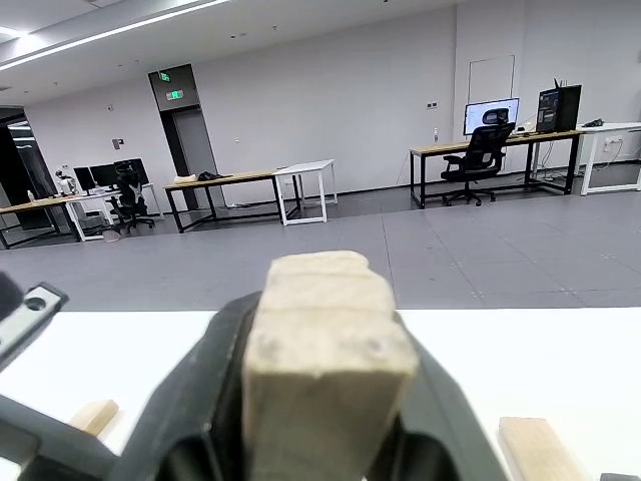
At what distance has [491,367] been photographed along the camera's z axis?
308mm

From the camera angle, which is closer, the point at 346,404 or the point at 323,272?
the point at 346,404

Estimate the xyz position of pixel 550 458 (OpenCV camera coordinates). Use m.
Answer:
(0.170, 0.141, 0.218)

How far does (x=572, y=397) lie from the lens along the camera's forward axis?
26.6 centimetres

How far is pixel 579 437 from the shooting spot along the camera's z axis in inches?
9.22

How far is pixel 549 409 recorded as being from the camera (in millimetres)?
259

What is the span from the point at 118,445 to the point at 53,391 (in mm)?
167

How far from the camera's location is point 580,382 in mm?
277

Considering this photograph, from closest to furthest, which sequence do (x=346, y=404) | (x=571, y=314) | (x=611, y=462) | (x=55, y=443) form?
1. (x=346, y=404)
2. (x=55, y=443)
3. (x=611, y=462)
4. (x=571, y=314)

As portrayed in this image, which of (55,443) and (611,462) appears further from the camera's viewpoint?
(611,462)

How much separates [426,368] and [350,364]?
2.3 centimetres

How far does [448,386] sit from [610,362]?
34.6cm

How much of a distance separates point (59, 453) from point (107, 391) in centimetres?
30.3

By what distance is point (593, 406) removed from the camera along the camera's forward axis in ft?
0.840

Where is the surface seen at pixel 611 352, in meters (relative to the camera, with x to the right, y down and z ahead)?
(0.294, 0.087, 0.300)

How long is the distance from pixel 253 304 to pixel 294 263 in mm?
17

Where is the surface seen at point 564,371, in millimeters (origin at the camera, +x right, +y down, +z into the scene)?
(237, 102, 290)

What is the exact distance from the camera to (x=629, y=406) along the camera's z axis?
249mm

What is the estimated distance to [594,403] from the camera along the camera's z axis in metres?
0.258

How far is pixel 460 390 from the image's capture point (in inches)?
2.60

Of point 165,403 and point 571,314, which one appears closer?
point 165,403

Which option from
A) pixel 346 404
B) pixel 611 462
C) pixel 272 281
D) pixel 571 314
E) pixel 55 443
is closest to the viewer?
pixel 346 404
